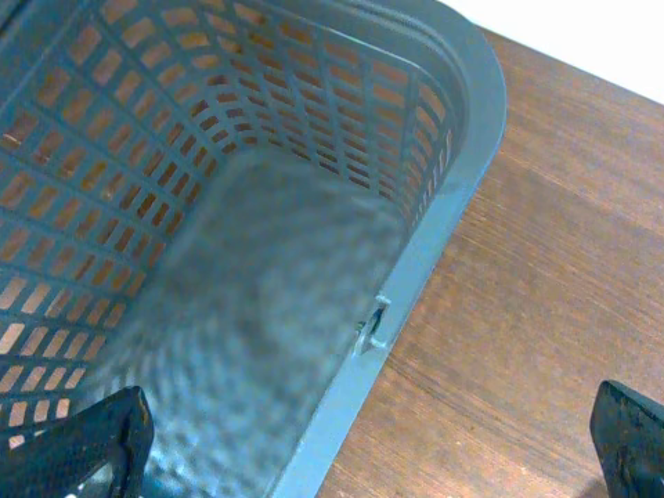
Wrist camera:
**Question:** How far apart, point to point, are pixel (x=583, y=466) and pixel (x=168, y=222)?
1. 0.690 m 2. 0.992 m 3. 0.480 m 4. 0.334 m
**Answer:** 3. 0.480 m

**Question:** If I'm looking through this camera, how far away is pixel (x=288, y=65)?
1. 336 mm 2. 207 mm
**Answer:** 1. 336 mm

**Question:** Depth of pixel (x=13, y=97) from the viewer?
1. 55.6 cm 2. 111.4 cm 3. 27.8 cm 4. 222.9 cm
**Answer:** 3. 27.8 cm

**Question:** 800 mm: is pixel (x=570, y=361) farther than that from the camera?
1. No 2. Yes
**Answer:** 1. No

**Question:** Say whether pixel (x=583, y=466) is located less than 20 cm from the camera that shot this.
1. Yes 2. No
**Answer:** 2. No

